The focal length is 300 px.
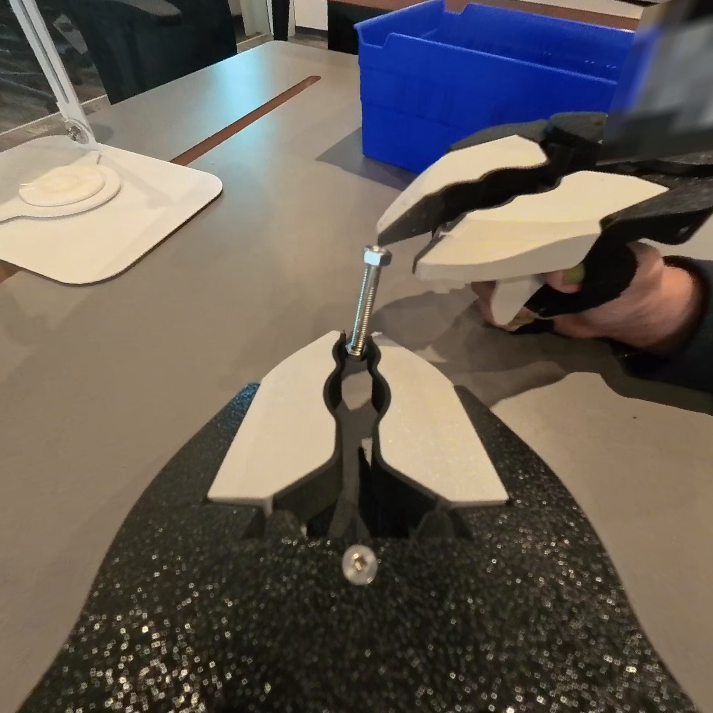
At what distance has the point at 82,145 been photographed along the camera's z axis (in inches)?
11.94

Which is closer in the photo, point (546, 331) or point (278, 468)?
point (278, 468)

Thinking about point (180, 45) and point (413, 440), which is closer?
point (413, 440)

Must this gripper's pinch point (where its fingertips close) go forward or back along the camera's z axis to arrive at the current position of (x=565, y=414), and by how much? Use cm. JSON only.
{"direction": "forward", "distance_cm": 3.7}

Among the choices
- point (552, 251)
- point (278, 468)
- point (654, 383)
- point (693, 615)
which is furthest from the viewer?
point (654, 383)

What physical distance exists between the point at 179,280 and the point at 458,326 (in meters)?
0.207

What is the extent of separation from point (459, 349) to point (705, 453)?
5.78 inches

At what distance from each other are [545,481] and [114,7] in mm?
961

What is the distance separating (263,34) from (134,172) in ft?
14.608

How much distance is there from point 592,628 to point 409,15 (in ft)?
1.559

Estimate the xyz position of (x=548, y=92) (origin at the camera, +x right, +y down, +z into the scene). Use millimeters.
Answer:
(146, -201, 228)

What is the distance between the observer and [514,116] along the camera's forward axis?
249 mm

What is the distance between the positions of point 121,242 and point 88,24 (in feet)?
2.676

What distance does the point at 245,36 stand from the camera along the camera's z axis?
10.158ft

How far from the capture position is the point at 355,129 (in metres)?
0.388

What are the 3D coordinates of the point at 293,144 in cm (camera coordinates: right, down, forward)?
(-7.4, -25.1, 35.4)

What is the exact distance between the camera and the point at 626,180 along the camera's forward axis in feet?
0.354

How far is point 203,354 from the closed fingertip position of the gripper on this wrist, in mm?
106

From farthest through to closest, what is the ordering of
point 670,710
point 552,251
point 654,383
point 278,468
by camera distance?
point 654,383 > point 552,251 > point 278,468 > point 670,710

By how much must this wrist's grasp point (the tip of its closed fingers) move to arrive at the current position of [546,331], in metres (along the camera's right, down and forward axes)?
(0.138, -0.009, 0.073)

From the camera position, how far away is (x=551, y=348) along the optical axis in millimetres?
209

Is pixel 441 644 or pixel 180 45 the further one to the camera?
pixel 180 45

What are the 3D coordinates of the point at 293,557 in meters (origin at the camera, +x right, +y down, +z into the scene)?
(-0.011, 0.034, 0.051)

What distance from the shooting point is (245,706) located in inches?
1.45

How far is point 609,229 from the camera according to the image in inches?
3.65

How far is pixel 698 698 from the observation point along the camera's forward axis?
0.381ft

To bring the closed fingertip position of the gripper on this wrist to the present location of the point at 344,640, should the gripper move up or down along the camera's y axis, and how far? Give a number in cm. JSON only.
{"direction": "down", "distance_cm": 4.9}
